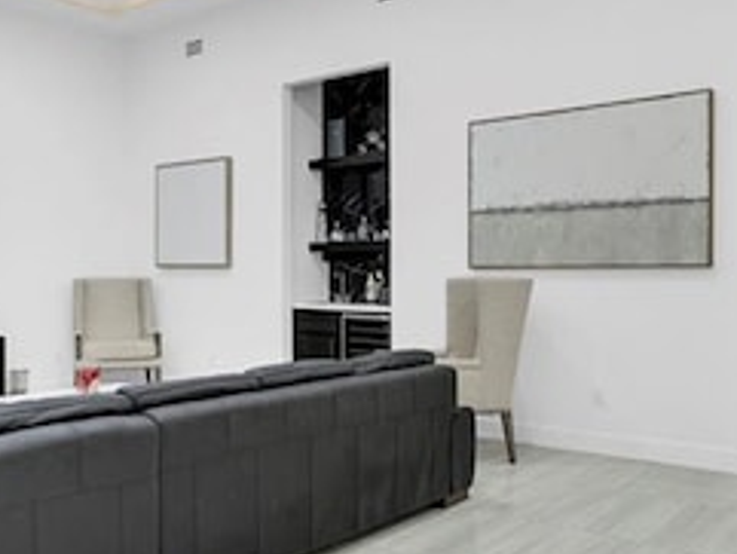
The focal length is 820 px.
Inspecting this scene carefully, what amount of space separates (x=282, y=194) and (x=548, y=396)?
261 centimetres

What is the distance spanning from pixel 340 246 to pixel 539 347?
2.00 meters

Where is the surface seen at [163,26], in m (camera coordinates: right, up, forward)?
(-1.91, 2.30, 7.28)

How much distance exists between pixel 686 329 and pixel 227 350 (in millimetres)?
3634

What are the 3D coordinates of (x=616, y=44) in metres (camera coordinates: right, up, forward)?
(1.42, 1.37, 5.03)

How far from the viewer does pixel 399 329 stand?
19.5 ft

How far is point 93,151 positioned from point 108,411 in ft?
18.1

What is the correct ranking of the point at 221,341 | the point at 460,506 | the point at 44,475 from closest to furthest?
the point at 44,475
the point at 460,506
the point at 221,341

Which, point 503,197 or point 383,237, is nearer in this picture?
point 503,197

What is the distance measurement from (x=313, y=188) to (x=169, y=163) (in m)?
1.45

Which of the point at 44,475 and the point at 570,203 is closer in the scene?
the point at 44,475

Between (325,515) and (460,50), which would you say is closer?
(325,515)

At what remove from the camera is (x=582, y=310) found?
5.16m

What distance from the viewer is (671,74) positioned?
4.86 metres

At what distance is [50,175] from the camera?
698 centimetres

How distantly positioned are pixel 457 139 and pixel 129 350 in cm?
321

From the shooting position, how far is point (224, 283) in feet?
22.7

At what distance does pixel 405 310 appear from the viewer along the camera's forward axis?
19.4 ft

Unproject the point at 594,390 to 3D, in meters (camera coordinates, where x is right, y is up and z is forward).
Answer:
(1.32, -0.68, 5.13)

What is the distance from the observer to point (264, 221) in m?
6.67

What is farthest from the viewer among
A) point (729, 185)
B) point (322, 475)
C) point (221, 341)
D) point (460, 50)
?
point (221, 341)

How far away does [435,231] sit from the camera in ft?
18.9

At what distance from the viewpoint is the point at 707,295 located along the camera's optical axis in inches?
188
